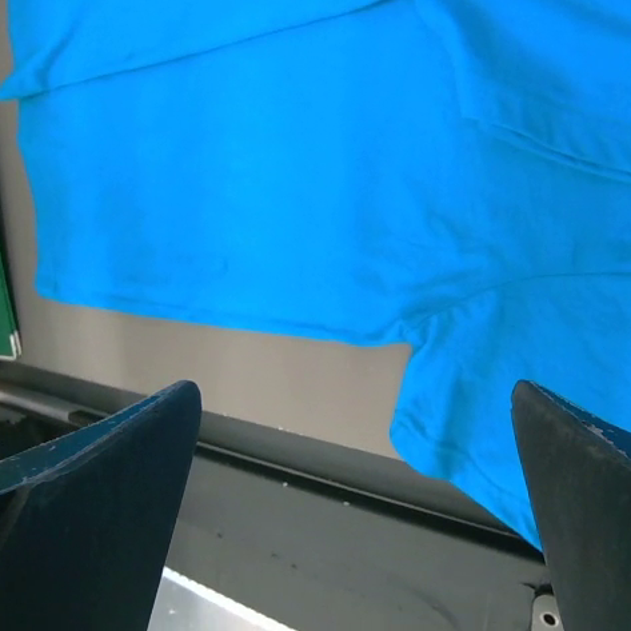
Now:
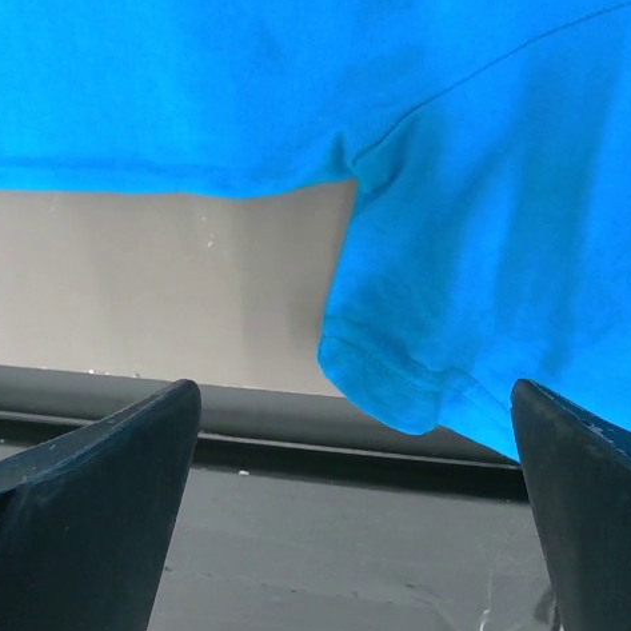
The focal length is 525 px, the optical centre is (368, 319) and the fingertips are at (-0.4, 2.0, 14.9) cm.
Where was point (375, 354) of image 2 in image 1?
[411, 428]
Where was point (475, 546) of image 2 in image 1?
[477, 578]
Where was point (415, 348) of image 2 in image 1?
[428, 427]
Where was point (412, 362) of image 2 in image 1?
[427, 434]
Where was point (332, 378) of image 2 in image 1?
[391, 440]
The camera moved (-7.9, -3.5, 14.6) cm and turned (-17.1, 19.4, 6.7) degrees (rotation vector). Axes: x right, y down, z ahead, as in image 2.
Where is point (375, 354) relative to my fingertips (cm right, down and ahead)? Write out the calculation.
Same point in image 1: (411, 428)
Lens distortion: small
Corrected for the turn = (411, 428) rotated by (17.1, -19.4, -6.7) degrees = (233, 274)
Disparity in x = 233 − 375 = -142 px
Pixels from centre = 233 − 368 = -135 px
Depth = (focal length × move right − pixels from centre × move ahead) ÷ disparity = (525 × (-7.9) − (-135) × 14.6) ÷ (-142) = (-4147.5 − (-1971)) ÷ (-142) = -2176.5 ÷ (-142) = 15.3 cm
Right of the camera = (x − centre x) × depth ÷ focal length = (375 − 368) × 15.3 ÷ 525 = 0.2 cm
Down from the camera = (y − centre y) × depth ÷ focal length = (354 − 319) × 15.3 ÷ 525 = 1.0 cm
From the fingertips = (right, down, depth) − fingertips = (0.2, 1.0, 15.3) − (-0.4, 2.0, 14.9) = (0.6, -1.0, 0.4) cm
Between the fingers? maybe
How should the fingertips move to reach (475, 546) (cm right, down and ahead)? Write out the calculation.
Same point in image 1: (477, 578)
Lens distortion: small
Corrected for the turn = (477, 578) rotated by (17.1, -19.4, -6.7) degrees = (313, 397)
Disparity in x = 313 − 475 = -162 px
Pixels from centre = 313 − 368 = -55 px
Depth = (focal length × move right − pixels from centre × move ahead) ÷ disparity = (525 × (-7.9) − (-55) × 14.6) ÷ (-162) = (-4147.5 − (-803)) ÷ (-162) = -3344.5 ÷ (-162) = 20.6 cm
Right of the camera = (x − centre x) × depth ÷ focal length = (475 − 368) × 20.6 ÷ 525 = 4.2 cm
Down from the camera = (y − centre y) × depth ÷ focal length = (546 − 319) × 20.6 ÷ 525 = 8.9 cm
From the fingertips = (right, down, depth) − fingertips = (4.2, 8.9, 20.6) − (-0.4, 2.0, 14.9) = (4.6, 6.9, 5.7) cm
Between the fingers? no
